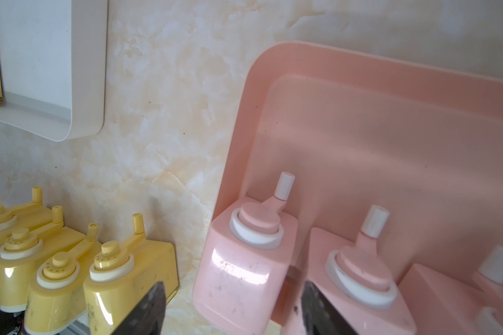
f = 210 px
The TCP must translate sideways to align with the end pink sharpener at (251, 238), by 1.0cm to the right.
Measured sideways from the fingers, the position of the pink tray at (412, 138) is 12.5cm to the right.
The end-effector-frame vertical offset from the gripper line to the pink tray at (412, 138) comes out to 4.6cm up.
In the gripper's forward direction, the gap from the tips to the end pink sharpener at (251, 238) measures 3.2cm.
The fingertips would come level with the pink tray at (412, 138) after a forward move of 8.1cm.
